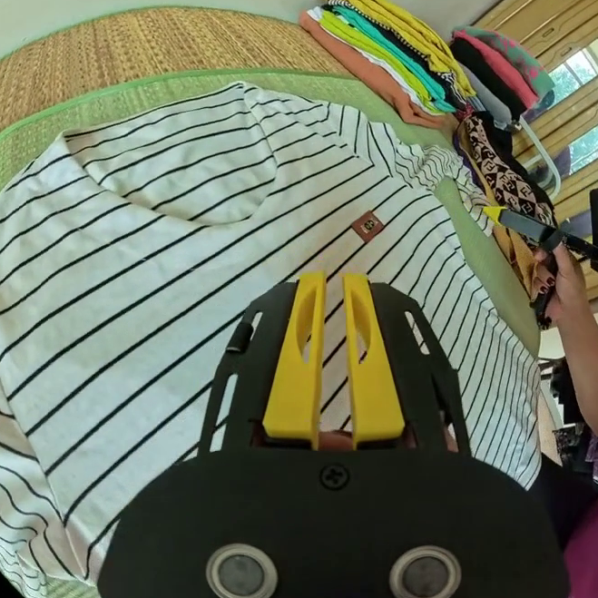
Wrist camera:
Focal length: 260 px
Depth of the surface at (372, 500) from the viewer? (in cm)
Roughly 4.3 centimetres from the viewpoint.

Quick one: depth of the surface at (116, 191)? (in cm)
Roughly 15.0 centimetres from the viewpoint.

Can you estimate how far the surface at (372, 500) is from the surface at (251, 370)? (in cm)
Roughly 5.1 centimetres.

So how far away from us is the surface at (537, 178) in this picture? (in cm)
It's about 82.1 centimetres away.

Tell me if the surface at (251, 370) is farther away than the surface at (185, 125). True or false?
False.

